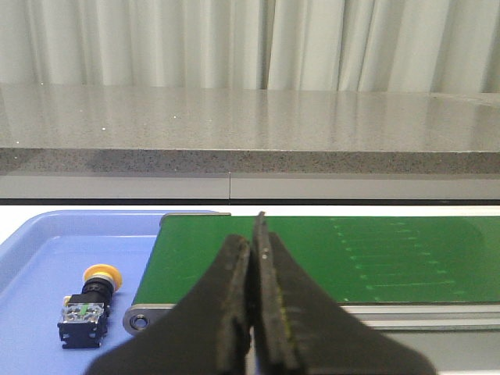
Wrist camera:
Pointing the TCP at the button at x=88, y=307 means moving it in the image down.
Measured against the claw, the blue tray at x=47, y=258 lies left.
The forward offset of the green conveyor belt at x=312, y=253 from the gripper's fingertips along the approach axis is 223 mm.
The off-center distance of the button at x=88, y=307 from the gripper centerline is 143 mm to the left.
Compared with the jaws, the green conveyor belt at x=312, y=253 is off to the right.
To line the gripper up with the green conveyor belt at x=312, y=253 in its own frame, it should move 64 mm to the right and 132 mm down.
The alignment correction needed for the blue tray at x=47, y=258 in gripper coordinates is 238 mm to the left and 187 mm down.
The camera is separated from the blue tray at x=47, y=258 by 463 mm.
